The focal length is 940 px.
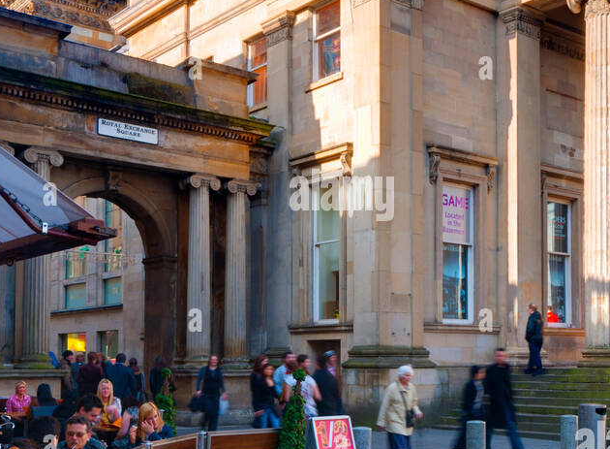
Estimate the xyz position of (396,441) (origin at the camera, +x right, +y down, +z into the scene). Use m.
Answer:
(1.47, 3.48, 14.90)

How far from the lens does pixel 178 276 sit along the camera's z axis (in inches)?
967

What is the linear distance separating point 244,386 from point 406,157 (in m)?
6.98

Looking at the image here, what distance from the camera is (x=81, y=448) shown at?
323 inches

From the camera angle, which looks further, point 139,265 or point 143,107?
point 139,265

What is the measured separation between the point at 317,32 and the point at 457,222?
6299 millimetres

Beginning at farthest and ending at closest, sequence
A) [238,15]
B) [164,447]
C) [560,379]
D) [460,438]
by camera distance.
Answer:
[238,15] > [560,379] > [460,438] > [164,447]

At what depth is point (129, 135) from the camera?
2222cm

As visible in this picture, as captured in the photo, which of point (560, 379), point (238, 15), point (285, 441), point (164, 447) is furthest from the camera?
point (238, 15)

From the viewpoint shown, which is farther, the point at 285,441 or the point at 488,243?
the point at 488,243

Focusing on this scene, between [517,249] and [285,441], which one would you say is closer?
[285,441]

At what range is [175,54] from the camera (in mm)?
32193

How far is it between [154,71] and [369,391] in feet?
31.4

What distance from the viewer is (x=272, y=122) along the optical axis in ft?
85.4

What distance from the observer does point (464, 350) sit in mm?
23465

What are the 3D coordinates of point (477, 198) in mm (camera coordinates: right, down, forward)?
(4551, -687, 24496)

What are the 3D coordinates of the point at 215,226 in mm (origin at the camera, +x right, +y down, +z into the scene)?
(-2378, 55, 25038)

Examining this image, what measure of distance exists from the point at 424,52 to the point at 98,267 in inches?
680

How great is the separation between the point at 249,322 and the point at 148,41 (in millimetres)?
13159

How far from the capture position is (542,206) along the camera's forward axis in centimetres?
2486

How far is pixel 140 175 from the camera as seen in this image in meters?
23.5

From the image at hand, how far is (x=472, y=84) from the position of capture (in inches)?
968

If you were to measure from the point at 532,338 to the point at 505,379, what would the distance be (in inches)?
254
